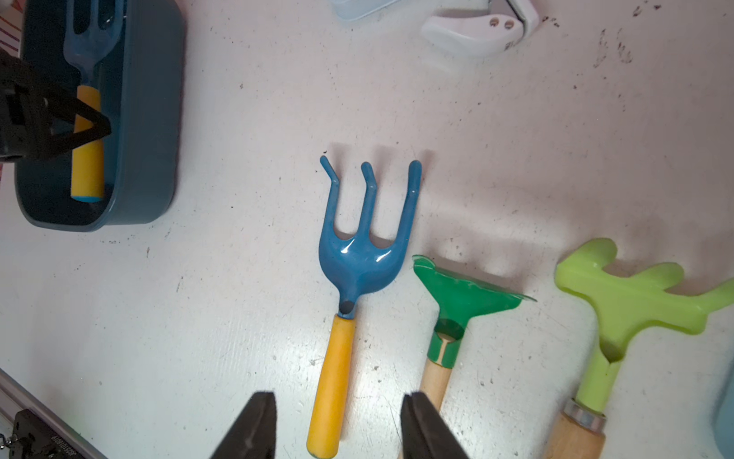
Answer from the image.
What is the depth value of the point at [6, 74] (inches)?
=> 7.7 inches.
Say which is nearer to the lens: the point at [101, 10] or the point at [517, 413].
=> The point at [517, 413].
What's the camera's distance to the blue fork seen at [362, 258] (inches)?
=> 9.2 inches.
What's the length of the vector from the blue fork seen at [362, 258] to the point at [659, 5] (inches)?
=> 9.2 inches.
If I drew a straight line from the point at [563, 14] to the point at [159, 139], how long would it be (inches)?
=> 13.2 inches.
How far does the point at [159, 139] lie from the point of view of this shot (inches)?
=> 10.9 inches.
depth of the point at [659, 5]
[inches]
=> 7.9 inches.
